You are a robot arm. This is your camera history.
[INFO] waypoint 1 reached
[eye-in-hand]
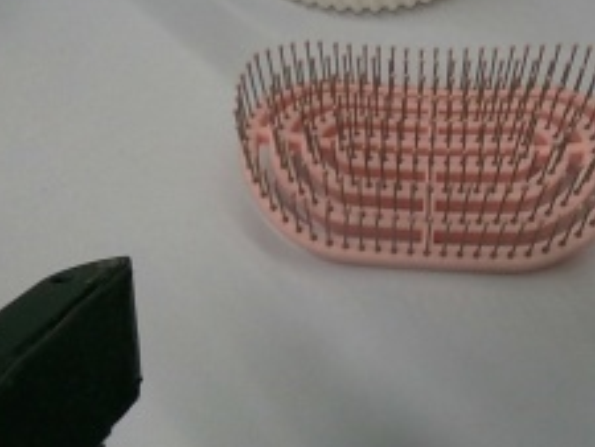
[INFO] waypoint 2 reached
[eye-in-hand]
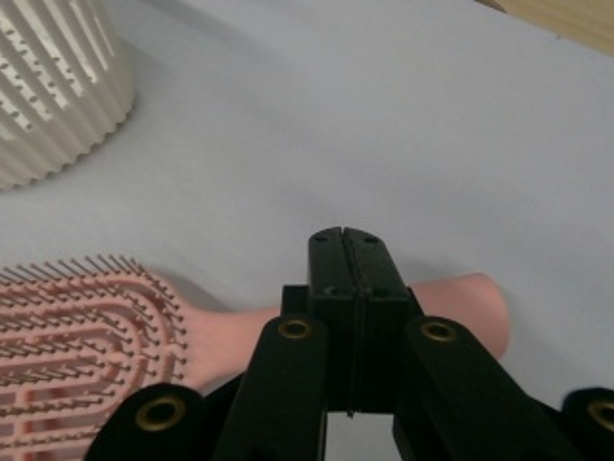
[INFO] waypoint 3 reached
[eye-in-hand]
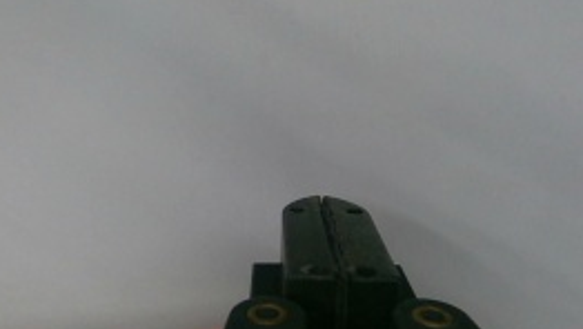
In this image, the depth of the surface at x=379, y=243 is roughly 9 centimetres.
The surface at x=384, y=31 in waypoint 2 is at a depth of 23 centimetres.
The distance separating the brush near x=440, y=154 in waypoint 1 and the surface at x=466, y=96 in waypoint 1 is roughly 3 centimetres.
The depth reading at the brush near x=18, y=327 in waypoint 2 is 15 centimetres.
